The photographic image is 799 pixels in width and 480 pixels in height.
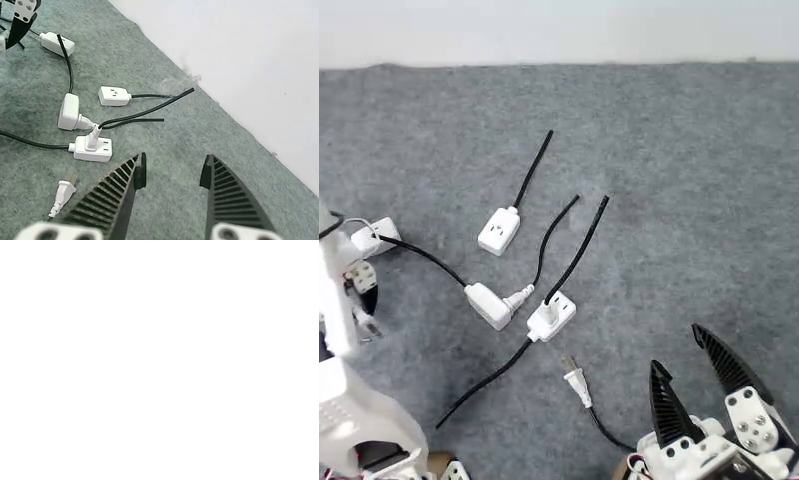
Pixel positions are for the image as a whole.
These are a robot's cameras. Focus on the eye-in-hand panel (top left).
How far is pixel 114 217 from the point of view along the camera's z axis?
3.28 inches

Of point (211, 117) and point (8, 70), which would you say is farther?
point (211, 117)

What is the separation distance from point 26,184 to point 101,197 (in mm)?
216

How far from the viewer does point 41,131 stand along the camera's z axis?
11.99 inches

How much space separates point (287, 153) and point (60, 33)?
581 millimetres

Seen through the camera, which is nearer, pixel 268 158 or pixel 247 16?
pixel 247 16

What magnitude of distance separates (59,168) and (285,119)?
487 millimetres

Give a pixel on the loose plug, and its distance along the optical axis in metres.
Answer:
(62,190), 0.256 metres

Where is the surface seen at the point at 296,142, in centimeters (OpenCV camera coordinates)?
(31.5, 5.3, 53.8)

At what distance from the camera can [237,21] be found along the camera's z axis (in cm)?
49.6

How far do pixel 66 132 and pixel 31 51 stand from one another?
167mm

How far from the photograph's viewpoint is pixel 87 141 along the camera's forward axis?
0.30 meters

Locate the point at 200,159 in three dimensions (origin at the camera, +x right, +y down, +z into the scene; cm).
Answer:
(6.8, 7.5, 42.8)

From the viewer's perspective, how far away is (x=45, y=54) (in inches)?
15.39

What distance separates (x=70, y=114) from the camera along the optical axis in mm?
306

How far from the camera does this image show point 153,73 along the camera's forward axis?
0.52m

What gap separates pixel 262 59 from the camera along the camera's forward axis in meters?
0.50

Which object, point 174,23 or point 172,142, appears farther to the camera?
point 174,23
